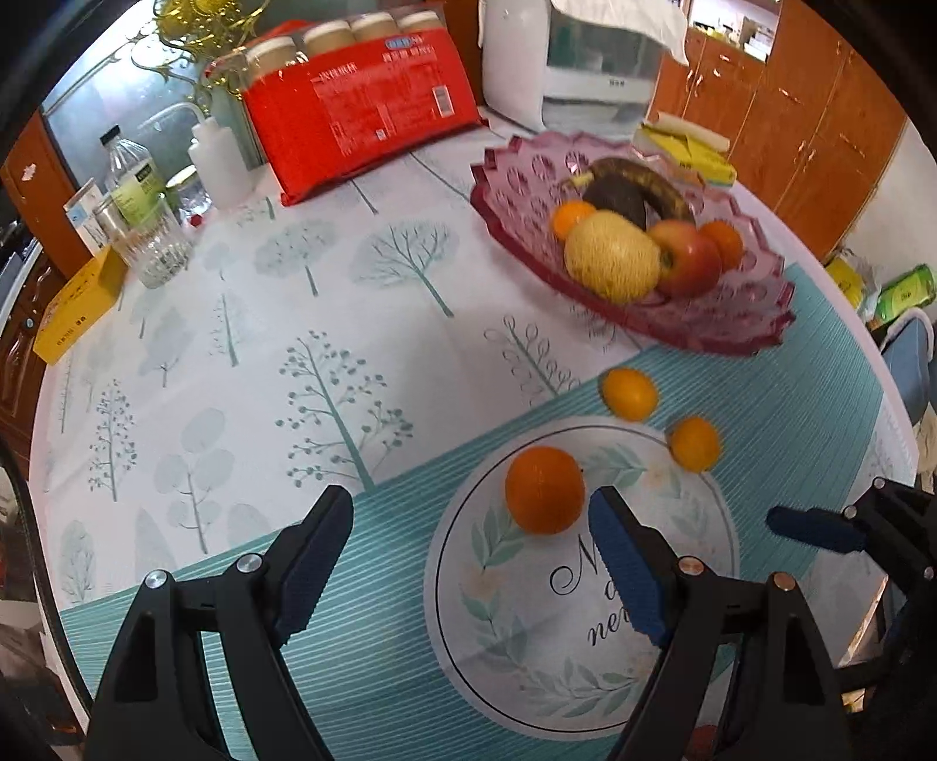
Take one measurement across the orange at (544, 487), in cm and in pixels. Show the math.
Actual size ≈ 4.4 cm
Edge pixels: (536, 534), (553, 446)
Apparent size = √((553 - 536)² + (534 - 446)²) = 90 px
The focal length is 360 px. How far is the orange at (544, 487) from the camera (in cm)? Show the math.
Depth = focal length × actual size / apparent size = 360 × 4.4 / 90 = 17.6 cm
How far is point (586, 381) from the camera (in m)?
0.23
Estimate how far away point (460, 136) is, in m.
0.40
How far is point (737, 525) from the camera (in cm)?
18.3
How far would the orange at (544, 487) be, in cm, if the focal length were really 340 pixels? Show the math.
Depth = focal length × actual size / apparent size = 340 × 4.4 / 90 = 16.6 cm
